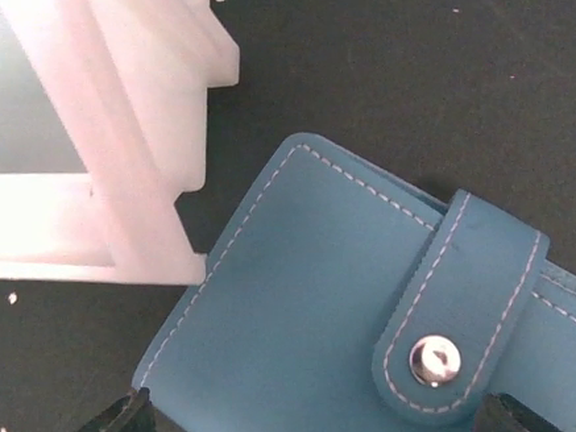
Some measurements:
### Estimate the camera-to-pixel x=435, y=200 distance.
Pixel x=435, y=200 is at a depth of 11.7 cm.

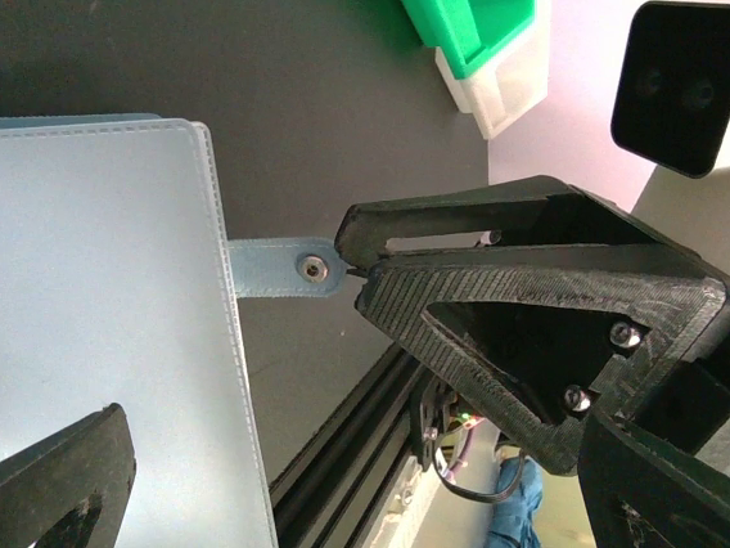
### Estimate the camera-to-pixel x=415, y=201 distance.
Pixel x=415, y=201 is at a depth of 15.0 cm.

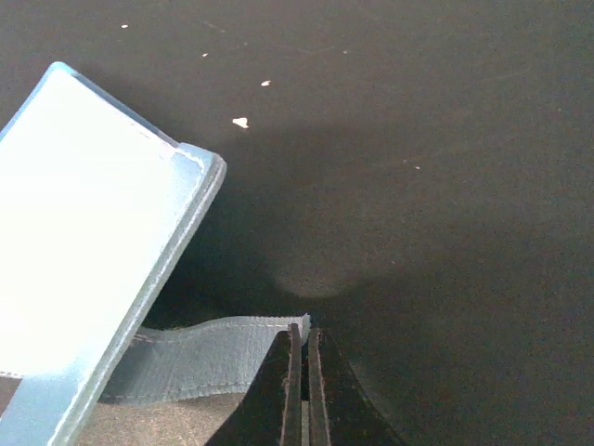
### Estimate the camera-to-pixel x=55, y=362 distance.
Pixel x=55, y=362 is at a depth of 10.9 cm.

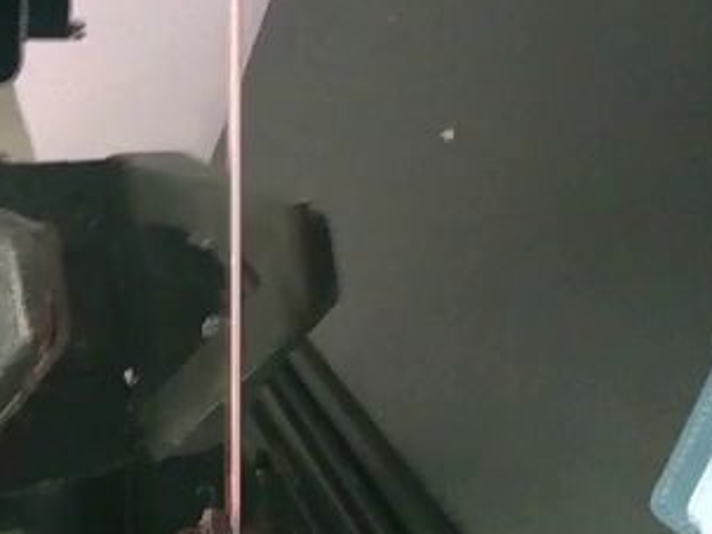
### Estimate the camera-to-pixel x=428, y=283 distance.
Pixel x=428, y=283 is at a depth of 36.6 cm.

